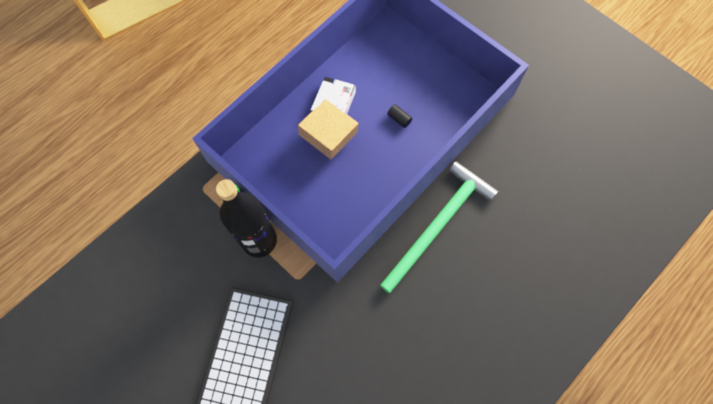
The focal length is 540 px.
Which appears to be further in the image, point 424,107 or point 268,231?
point 424,107

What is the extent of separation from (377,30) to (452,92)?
9.63 inches

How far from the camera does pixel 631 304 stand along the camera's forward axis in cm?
109.8

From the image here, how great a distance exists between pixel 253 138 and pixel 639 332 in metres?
1.531

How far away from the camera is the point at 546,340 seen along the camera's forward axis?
1.075m

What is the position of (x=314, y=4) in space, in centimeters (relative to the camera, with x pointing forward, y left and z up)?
(241.2, 18.5, 87.6)

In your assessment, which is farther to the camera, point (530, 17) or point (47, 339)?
point (530, 17)

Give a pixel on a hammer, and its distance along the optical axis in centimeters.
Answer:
(440, 221), 113.5 centimeters

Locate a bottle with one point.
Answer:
[245, 220]

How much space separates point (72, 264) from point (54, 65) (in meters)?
1.545

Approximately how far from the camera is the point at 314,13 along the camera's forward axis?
2395 millimetres

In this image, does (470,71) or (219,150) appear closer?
(219,150)

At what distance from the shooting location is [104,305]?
1108mm

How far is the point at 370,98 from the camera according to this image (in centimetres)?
126.3

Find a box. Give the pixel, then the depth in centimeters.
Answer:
(328, 129), 115.6 centimeters

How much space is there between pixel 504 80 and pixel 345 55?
1.232ft

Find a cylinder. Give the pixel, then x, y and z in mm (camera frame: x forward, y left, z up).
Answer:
(399, 116), at (1215, -97, 191)

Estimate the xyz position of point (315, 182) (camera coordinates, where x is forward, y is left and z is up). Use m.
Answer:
(1.193, 0.090, 0.043)

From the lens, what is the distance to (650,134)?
4.028 ft

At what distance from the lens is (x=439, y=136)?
4.028 ft

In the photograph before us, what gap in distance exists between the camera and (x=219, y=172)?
1204 mm
